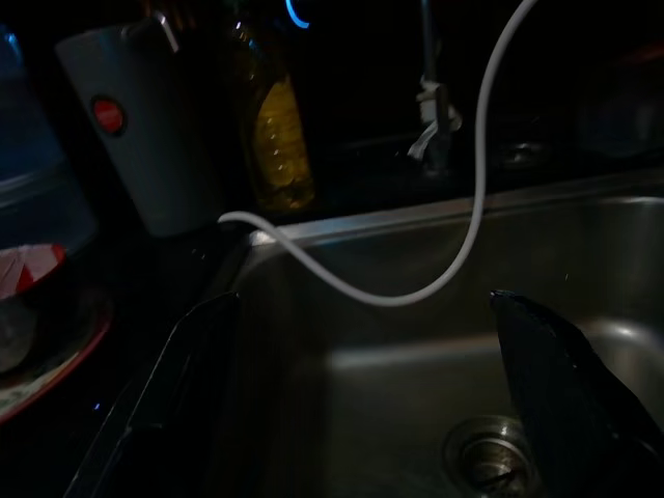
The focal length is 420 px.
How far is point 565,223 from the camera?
1.629 feet

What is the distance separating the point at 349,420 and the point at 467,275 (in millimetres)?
233

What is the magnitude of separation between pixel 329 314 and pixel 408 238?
0.14 m

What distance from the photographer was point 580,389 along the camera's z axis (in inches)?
2.78

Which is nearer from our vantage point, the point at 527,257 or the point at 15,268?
the point at 15,268

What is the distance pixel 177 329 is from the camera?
8.4 cm

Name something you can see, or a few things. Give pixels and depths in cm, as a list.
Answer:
- drain (488,461): 45.1 cm

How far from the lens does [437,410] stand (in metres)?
0.51

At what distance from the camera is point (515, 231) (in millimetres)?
505

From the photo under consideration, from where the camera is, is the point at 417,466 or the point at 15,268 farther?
the point at 417,466

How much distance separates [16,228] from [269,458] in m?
0.39

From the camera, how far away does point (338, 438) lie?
1.624ft

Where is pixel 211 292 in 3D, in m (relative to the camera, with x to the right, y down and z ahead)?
(-0.123, 0.053, 0.426)

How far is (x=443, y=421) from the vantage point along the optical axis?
49.2 cm

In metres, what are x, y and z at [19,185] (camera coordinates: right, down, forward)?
(-0.359, -0.062, 0.478)

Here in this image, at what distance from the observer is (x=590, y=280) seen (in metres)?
0.52

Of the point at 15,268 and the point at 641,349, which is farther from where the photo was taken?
the point at 641,349

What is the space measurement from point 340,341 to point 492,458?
0.733 feet
